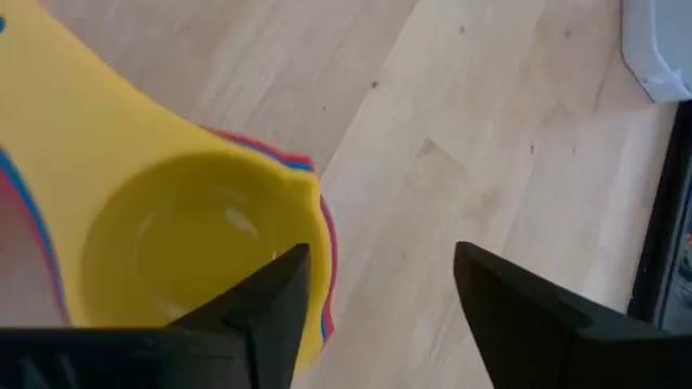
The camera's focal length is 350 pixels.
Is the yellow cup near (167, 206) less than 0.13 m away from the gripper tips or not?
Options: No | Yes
Yes
